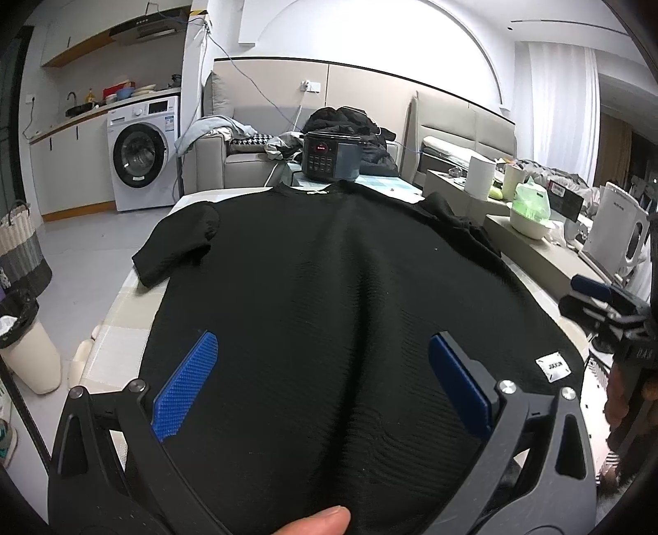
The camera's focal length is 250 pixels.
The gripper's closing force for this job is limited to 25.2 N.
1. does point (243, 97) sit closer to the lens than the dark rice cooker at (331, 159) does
nope
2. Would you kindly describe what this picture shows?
In a home interior with a washing machine, a sofa and various household items, a black shirt is laid out on a table while gripper jaws with blue pads reach in from the bottom of the view.
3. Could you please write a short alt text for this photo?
A black short-sleeved shirt lies spread on a table in front of two gripper jaws with blue pads.
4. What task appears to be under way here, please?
It looks like a garment is being handled on the table, probably to be folded.
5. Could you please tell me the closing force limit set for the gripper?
The gripper's closing force is limited to 25.2 N.
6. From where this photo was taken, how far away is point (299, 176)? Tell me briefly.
Seen from the camera, point (299, 176) lies at a depth of 4.3ft.
